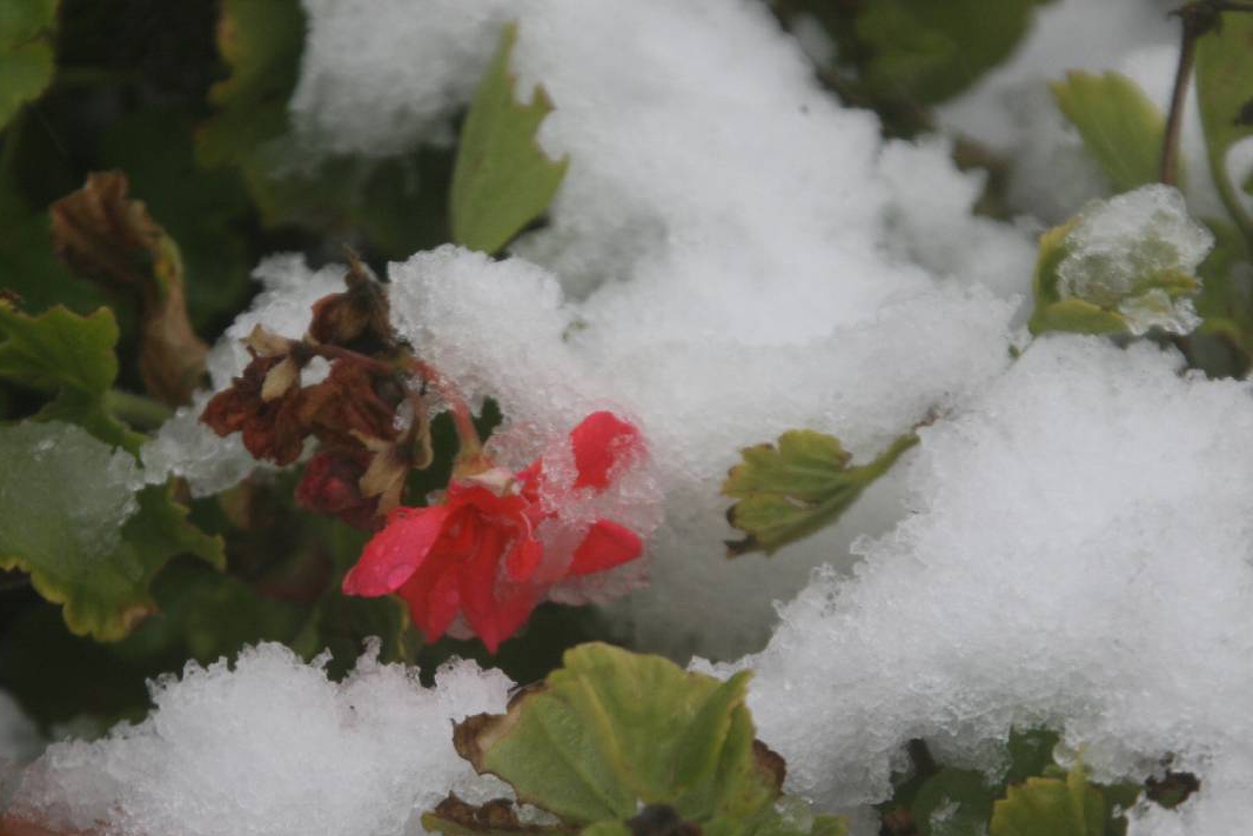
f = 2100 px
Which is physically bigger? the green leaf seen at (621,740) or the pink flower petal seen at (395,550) In reality, between the green leaf seen at (621,740) and the pink flower petal seen at (395,550), the bigger object is the green leaf.
